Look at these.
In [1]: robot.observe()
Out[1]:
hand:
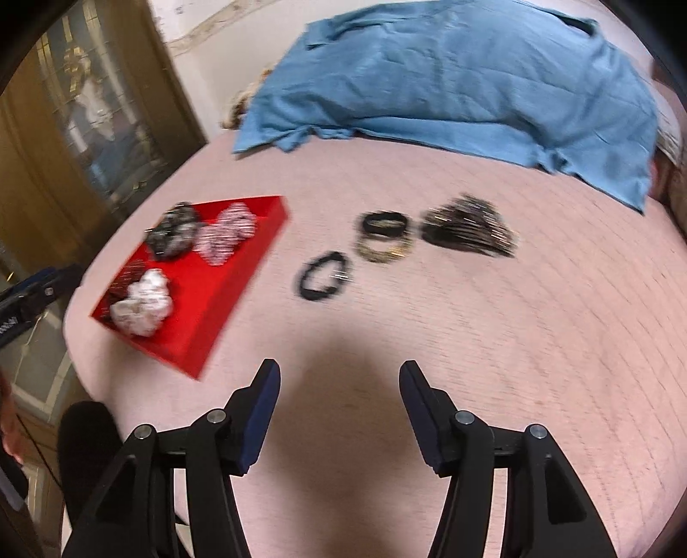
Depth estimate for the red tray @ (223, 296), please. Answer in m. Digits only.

0.23

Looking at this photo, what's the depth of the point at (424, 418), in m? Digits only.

0.07

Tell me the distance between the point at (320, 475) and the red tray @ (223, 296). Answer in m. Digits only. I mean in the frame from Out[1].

0.18

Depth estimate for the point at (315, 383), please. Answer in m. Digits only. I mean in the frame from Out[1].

0.19

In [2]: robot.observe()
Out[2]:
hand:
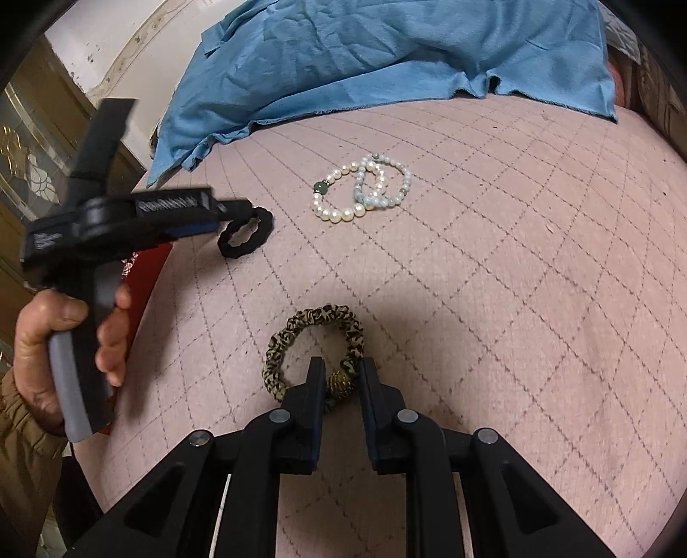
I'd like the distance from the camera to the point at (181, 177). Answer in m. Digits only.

0.42

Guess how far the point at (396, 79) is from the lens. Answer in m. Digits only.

0.29

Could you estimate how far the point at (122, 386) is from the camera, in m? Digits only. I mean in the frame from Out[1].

0.22

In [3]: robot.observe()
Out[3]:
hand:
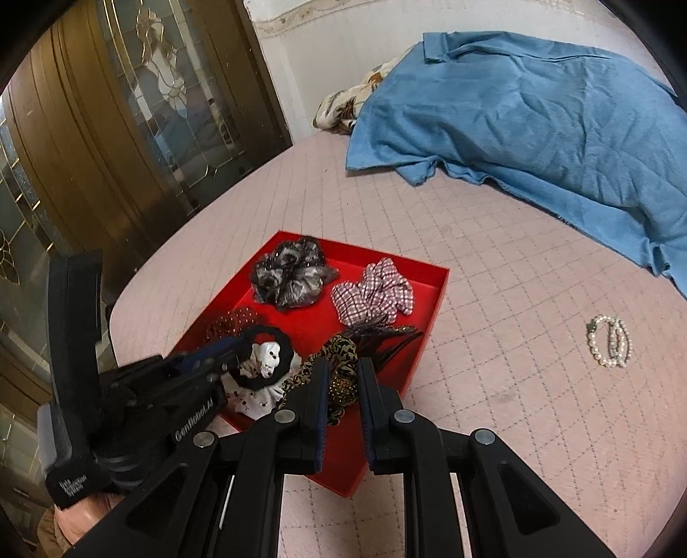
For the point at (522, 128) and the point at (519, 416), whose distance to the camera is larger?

point at (522, 128)

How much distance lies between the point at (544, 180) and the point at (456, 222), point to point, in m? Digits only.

0.23

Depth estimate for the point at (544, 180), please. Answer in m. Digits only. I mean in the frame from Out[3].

0.34

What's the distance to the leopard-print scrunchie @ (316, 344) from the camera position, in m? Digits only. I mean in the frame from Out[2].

0.14

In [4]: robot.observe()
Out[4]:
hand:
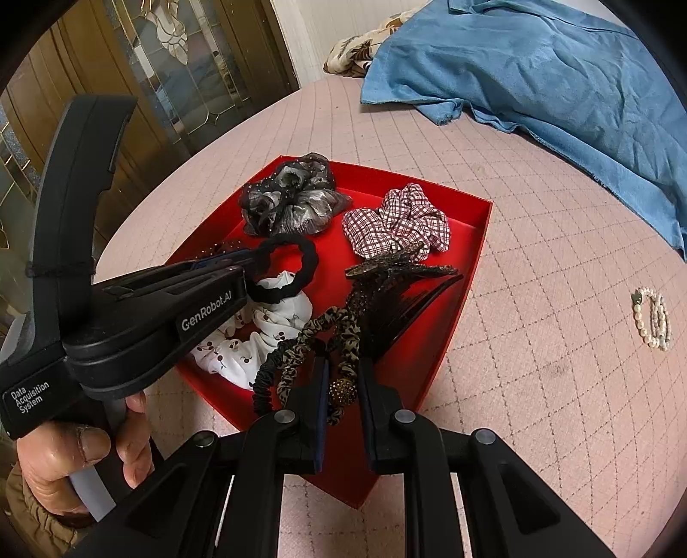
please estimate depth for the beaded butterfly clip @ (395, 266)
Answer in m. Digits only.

0.15

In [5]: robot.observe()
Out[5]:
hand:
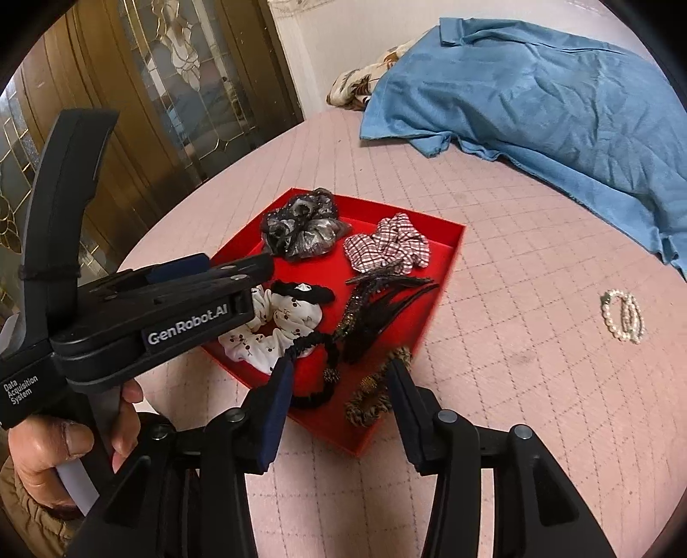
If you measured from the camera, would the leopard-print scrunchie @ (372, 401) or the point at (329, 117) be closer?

leopard-print scrunchie @ (372, 401)

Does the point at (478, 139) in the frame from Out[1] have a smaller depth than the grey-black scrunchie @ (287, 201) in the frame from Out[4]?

no

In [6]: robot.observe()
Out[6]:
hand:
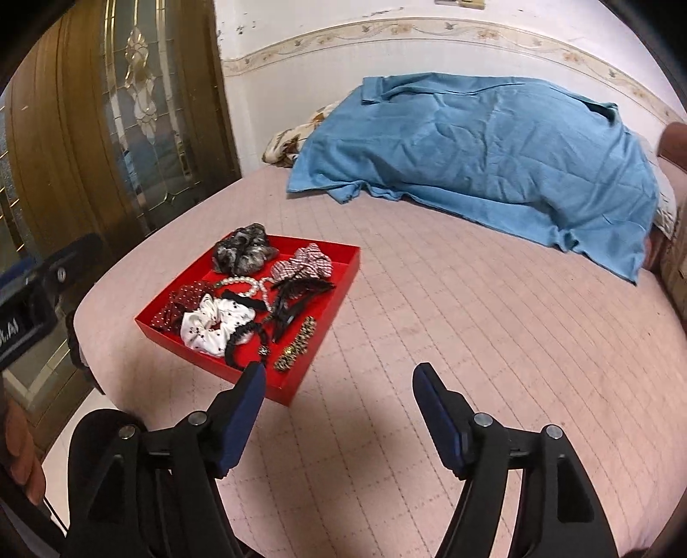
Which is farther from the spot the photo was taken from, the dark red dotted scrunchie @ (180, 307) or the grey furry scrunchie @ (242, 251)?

grey furry scrunchie

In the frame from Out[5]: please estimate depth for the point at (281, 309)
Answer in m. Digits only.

0.22

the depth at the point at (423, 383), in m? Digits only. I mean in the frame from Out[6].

0.10

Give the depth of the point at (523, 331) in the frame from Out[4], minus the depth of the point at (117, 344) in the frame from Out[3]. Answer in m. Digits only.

-0.20

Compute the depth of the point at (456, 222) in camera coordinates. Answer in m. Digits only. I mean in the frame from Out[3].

0.36

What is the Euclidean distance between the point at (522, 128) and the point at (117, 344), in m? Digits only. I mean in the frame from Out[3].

0.83

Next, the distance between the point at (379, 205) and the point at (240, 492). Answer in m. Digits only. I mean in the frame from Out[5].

0.29

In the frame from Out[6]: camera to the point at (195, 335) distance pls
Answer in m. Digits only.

0.26

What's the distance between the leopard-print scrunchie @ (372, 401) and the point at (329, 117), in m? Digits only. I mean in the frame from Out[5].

0.74

